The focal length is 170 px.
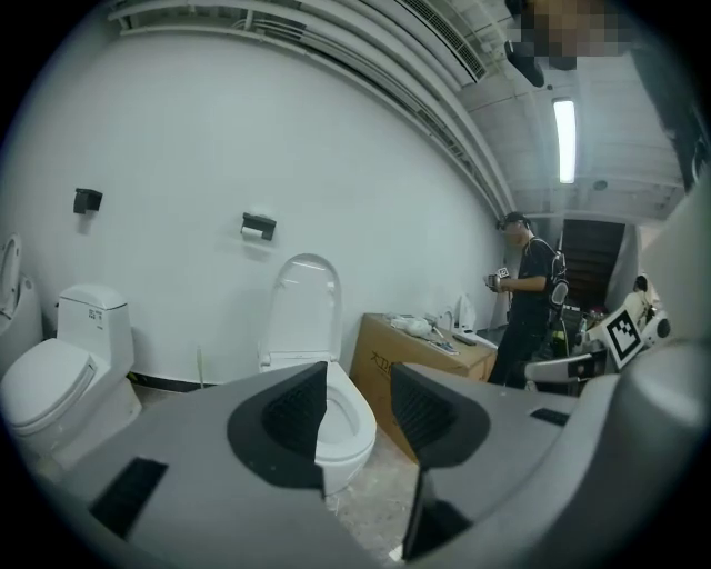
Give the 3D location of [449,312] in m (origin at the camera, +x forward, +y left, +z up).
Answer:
(1.557, -0.927, -0.296)

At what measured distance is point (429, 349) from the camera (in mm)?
745

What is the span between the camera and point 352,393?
610 mm

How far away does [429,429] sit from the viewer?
64 millimetres

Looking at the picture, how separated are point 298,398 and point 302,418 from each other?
1.7 cm

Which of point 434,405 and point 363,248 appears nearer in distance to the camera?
point 434,405

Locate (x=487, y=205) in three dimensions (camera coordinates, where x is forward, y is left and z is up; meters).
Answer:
(2.349, -2.269, 1.378)

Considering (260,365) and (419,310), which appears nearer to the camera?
(260,365)

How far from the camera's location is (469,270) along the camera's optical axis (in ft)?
7.216

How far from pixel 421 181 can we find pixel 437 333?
138.0cm

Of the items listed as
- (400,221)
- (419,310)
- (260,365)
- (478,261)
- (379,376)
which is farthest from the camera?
(478,261)

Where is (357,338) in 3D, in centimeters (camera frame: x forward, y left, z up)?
(126.7, 0.2, -42.7)

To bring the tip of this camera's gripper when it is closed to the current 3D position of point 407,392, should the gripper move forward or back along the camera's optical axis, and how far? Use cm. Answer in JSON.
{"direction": "back", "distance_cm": 2.2}

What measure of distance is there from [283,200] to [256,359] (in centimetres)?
97.0

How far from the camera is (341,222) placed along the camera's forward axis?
1.065 meters

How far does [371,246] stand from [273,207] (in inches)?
27.78

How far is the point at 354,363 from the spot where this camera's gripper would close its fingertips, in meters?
1.262

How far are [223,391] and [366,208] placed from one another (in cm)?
124.3

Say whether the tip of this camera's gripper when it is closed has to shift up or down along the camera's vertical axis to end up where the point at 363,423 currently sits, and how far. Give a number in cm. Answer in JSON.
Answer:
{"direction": "down", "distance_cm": 41.1}

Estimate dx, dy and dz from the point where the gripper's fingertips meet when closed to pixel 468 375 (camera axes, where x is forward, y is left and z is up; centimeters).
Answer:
(46.9, -45.8, -33.2)

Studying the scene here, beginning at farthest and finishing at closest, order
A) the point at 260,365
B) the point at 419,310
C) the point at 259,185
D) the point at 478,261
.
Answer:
the point at 478,261 > the point at 419,310 > the point at 259,185 > the point at 260,365

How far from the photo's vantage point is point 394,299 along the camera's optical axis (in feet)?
4.692

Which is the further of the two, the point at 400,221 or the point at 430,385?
the point at 400,221

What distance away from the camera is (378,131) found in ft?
3.578

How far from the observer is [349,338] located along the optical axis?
4.063 ft

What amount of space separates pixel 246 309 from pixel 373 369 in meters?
0.874

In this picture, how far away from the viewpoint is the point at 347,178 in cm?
103.3
